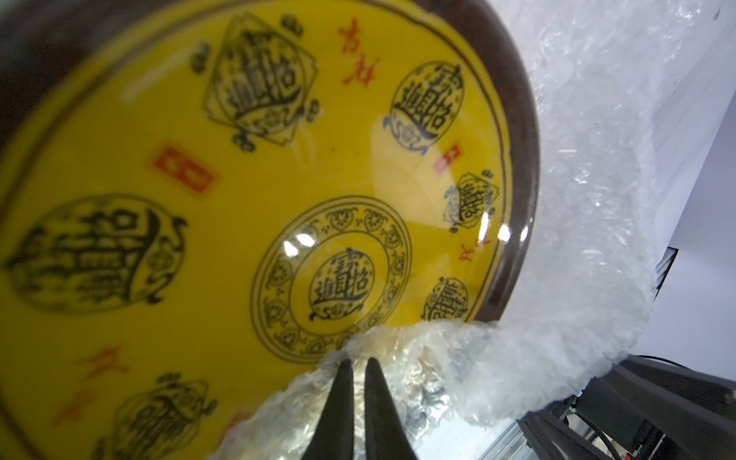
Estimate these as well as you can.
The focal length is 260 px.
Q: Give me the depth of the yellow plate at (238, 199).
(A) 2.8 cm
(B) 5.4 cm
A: (B) 5.4 cm
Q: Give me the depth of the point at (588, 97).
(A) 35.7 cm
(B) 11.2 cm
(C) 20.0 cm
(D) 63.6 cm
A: (B) 11.2 cm
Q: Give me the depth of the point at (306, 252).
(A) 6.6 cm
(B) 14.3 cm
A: (A) 6.6 cm
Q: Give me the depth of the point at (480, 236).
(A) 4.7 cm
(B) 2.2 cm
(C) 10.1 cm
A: (C) 10.1 cm
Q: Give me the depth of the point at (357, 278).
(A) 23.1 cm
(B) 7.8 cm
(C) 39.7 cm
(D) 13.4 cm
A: (B) 7.8 cm
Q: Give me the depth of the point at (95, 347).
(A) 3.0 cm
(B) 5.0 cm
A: (B) 5.0 cm
